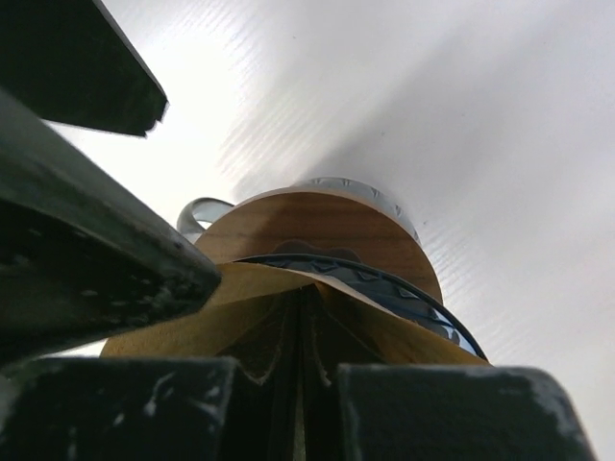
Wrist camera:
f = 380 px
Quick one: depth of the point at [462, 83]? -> 21.1 cm or so.
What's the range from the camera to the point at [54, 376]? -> 3.2 cm.
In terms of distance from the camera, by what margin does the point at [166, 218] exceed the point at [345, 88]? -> Approximately 3.4 cm.
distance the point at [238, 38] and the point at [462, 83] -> Straight line: 13.2 cm.
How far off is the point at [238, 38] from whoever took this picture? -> Maybe 22.1 cm.
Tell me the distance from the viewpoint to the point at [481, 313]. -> I'd say 24.0 cm.
